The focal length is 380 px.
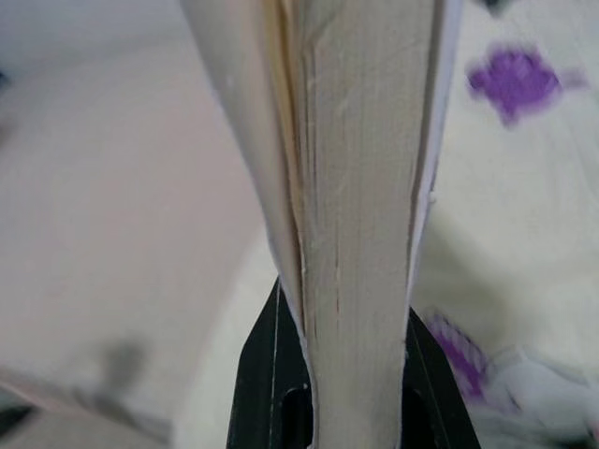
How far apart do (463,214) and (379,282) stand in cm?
32.7

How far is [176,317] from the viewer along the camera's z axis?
1.511 ft

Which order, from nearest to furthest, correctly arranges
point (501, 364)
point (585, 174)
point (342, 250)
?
point (342, 250) < point (501, 364) < point (585, 174)

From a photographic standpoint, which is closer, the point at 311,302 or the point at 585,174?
the point at 311,302

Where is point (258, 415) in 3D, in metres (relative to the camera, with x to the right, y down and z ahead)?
(-0.006, 0.031, 0.060)

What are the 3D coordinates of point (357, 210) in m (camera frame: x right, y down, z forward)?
(0.009, -0.002, 0.060)

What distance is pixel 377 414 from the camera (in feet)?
0.212

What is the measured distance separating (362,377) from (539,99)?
1.510ft

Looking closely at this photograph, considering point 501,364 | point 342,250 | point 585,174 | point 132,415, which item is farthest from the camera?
point 132,415

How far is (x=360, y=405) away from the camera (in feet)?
0.212

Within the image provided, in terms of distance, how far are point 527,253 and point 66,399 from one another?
515 mm

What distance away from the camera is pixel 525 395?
259 millimetres

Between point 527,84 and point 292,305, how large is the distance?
0.483 meters

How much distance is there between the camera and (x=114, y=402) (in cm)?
42.5

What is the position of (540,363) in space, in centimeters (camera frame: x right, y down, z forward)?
(17.1, 10.2, 26.7)

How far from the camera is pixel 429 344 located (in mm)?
74

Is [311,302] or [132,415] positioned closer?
[311,302]

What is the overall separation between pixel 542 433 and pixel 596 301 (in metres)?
0.106

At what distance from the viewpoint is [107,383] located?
444 mm

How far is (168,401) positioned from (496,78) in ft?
1.729

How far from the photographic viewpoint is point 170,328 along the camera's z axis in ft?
1.487

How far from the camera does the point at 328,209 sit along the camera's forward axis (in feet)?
0.199

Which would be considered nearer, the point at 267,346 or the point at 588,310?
the point at 267,346
